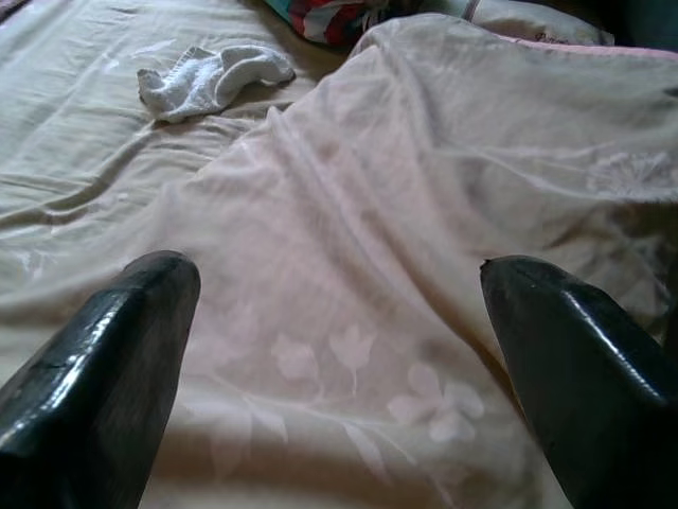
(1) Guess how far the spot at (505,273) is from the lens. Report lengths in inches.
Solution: 3.7in
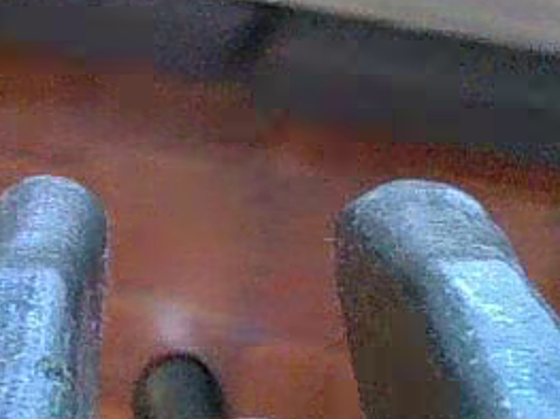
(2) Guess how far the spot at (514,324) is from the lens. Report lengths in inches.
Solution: 2.8in
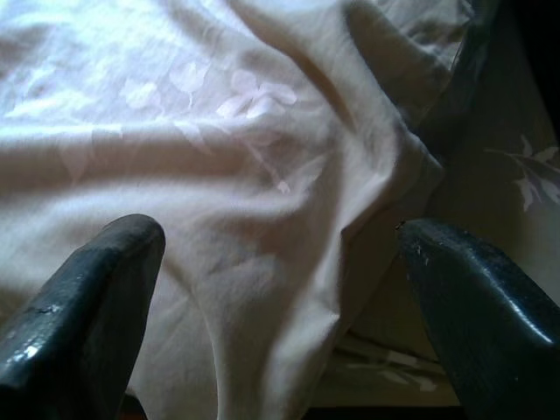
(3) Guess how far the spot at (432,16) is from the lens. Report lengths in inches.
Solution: 8.0in
